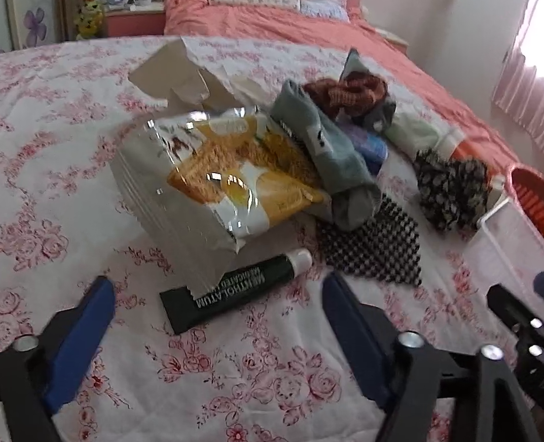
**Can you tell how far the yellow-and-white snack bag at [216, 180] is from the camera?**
Approx. 14.7 cm

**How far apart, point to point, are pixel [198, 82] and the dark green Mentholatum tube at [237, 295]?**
Approx. 14.9 cm

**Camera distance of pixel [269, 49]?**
Approx. 43.8 cm

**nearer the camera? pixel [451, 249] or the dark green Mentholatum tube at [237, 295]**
The dark green Mentholatum tube at [237, 295]

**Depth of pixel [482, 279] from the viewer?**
Approx. 20.8 cm

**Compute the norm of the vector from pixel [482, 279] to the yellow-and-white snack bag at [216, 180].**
Approx. 21.8 cm

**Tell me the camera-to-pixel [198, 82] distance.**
Approx. 20.4 cm

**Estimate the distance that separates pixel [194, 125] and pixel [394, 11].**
Approx. 314.6 cm

